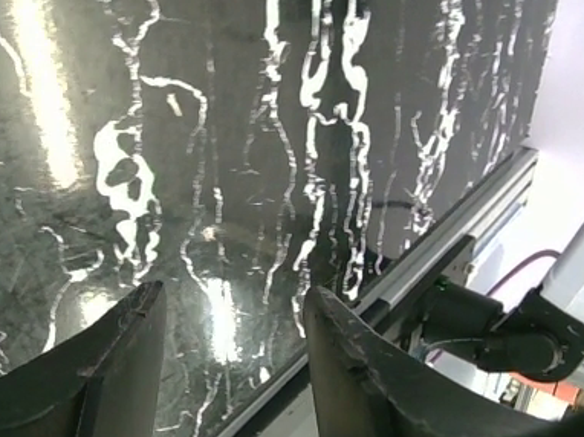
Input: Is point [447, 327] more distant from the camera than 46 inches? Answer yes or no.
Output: No.
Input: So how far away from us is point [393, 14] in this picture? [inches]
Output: 14.3 inches.
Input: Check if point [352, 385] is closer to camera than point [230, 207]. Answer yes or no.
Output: Yes.
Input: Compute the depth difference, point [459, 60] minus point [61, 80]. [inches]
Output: 10.9 inches.
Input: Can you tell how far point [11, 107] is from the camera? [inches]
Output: 7.2 inches.
